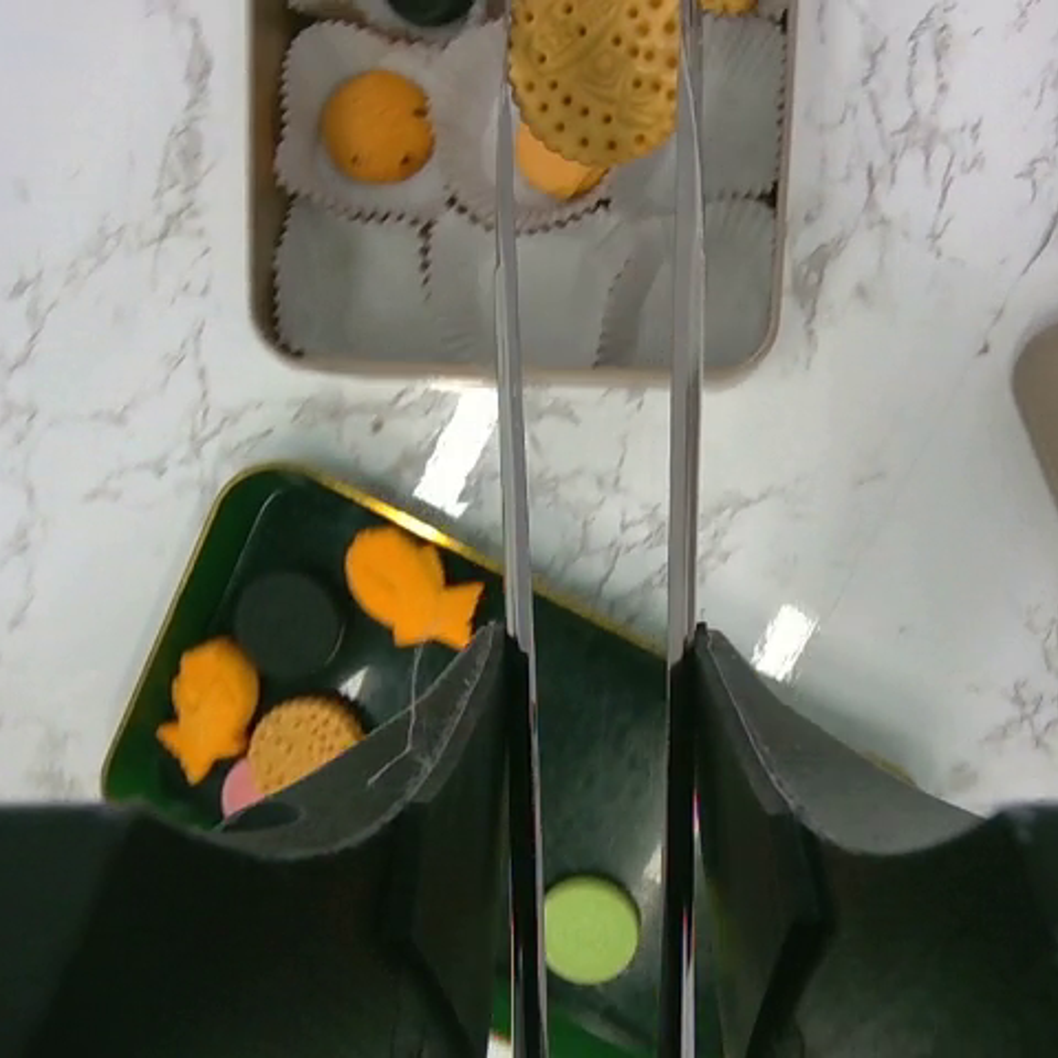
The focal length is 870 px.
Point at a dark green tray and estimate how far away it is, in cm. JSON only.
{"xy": [281, 516], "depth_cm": 36.1}
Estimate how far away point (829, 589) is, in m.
0.35
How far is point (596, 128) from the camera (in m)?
0.20
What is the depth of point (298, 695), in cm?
36.6
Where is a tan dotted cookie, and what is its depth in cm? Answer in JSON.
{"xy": [300, 732], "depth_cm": 35.6}
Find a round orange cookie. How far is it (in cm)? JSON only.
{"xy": [375, 126], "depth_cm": 33.2}
